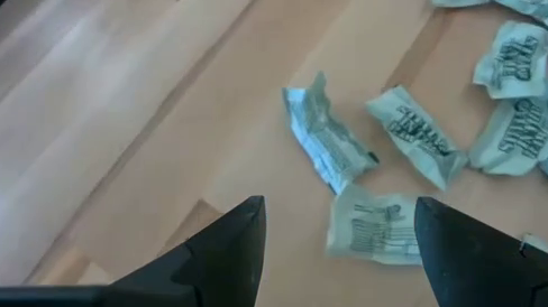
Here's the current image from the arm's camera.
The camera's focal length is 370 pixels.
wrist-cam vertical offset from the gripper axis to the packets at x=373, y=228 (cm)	down by 3.4
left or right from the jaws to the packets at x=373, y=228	right
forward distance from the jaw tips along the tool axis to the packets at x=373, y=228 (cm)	4.6
